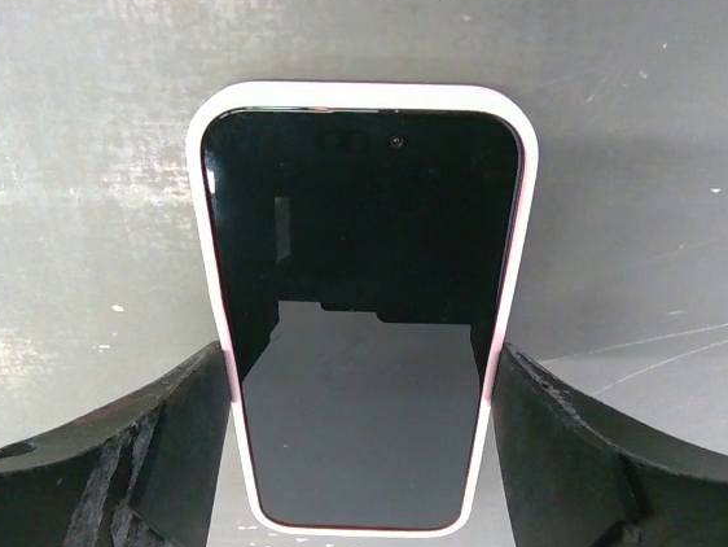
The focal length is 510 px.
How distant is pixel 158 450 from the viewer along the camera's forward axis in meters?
0.091

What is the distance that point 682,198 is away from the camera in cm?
12.4

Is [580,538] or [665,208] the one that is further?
[665,208]

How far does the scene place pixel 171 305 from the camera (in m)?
0.144

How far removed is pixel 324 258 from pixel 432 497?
0.099 meters

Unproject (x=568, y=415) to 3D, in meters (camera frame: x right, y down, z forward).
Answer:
(0.037, 0.026, 0.090)

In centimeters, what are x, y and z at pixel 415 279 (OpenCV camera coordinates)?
(1.3, 0.1, 12.7)

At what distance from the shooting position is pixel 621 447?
0.242ft

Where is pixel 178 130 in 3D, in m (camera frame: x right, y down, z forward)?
(-0.043, -0.033, 0.118)

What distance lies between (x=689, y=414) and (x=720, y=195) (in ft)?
0.259

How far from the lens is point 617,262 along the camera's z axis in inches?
5.26

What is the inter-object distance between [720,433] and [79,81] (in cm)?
21.5

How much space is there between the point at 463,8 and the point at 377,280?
0.063 meters

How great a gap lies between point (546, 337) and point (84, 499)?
0.121m

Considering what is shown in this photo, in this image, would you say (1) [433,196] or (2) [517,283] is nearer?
(1) [433,196]

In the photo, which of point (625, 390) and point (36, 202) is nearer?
point (36, 202)

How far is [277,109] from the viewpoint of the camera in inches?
4.23

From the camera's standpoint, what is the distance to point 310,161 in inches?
4.43

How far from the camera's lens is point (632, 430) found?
0.275ft

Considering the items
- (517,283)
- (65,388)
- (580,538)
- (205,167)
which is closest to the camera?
(580,538)

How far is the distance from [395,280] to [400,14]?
0.059 metres

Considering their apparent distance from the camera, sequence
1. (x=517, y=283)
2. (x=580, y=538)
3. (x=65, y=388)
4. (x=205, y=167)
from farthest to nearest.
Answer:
(x=65, y=388) > (x=517, y=283) > (x=205, y=167) > (x=580, y=538)

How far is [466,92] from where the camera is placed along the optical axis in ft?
0.353
